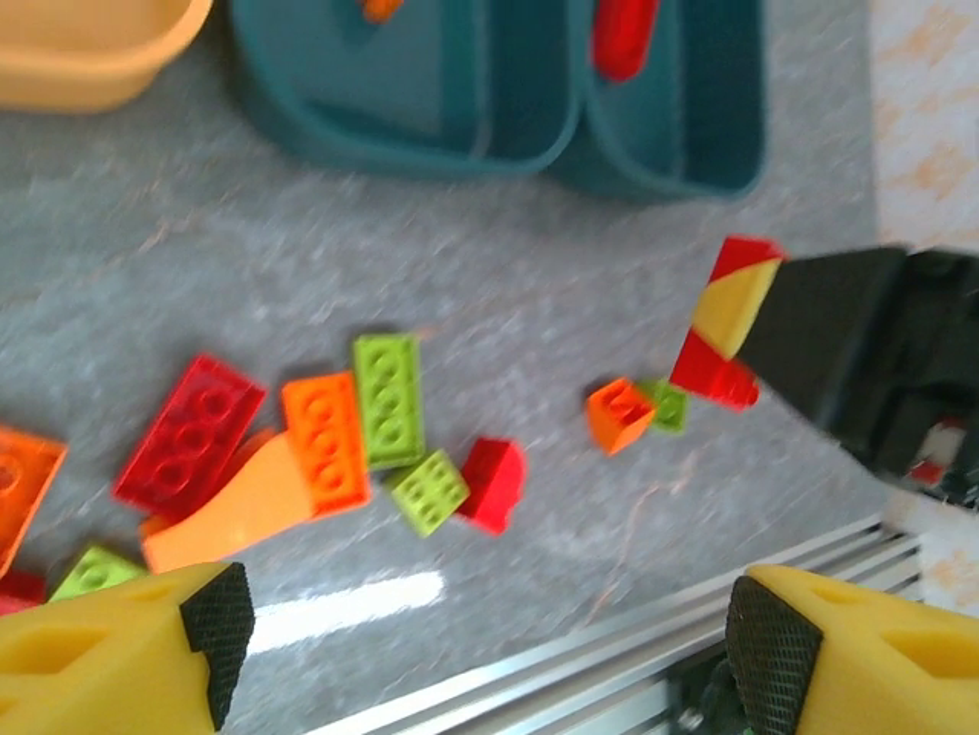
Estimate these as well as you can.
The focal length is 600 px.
Operator: To reach the small lime green brick located at (667, 412) in this image, which way should the light orange tub located at (107, 37) go vertically?
Options: down | up
Robot: down
Operator: Horizontally, is the small lime green brick located at (667, 412) on the left of the gripper?
Options: No | Yes
Robot: No
Operator: To reach the small lime green brick located at (667, 412), which way would the light orange tub located at (107, 37) need to slide across the image, right or left?
Options: left | right
Robot: right
Operator: In this wrist-camera image, is the light orange tub located at (107, 37) closer to the camera than the small lime green brick located at (667, 412) or farther from it?
Options: farther | closer
Robot: closer
